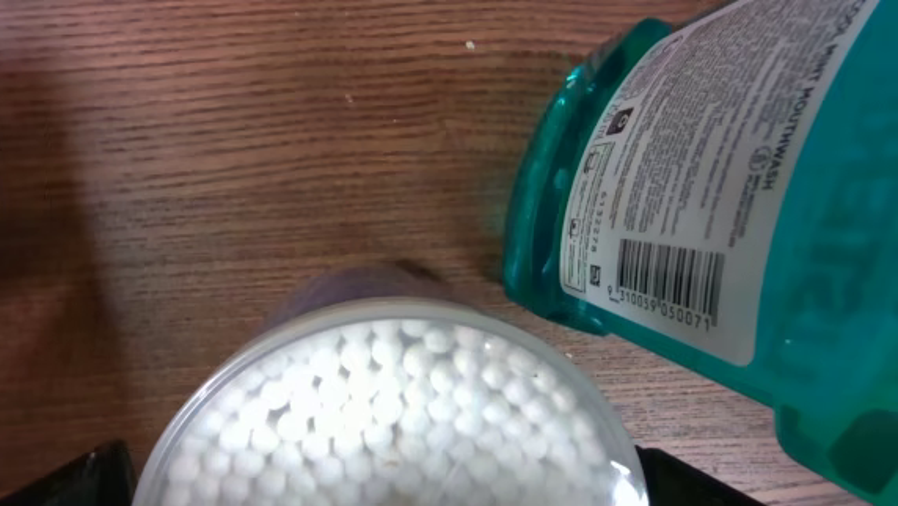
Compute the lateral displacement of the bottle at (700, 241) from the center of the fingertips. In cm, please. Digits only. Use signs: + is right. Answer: +4.2
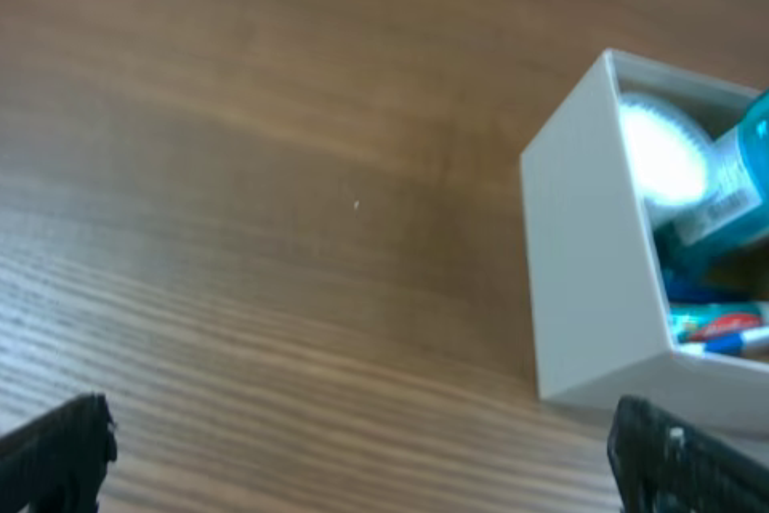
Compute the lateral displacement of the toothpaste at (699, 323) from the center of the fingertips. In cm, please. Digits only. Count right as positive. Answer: +21.2
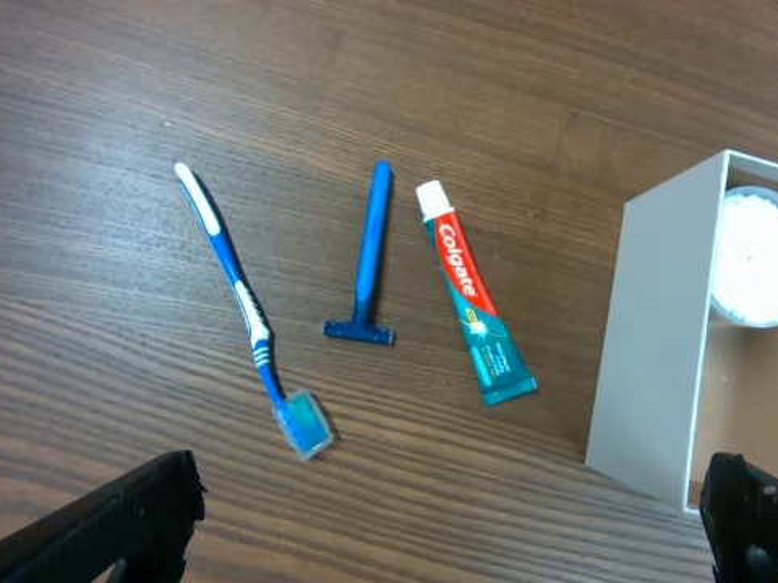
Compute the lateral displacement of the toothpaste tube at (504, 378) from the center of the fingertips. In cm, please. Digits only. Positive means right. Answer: +3.3
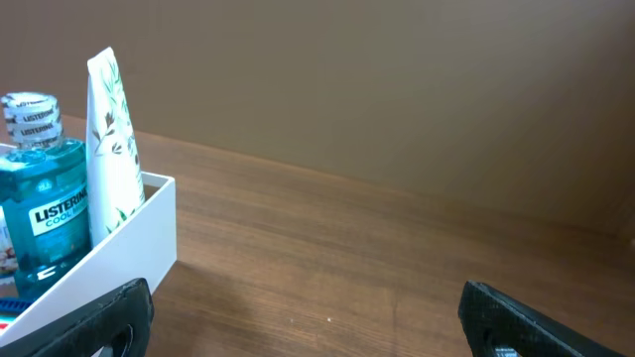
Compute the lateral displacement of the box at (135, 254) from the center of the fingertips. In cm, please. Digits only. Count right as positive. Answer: -14.8
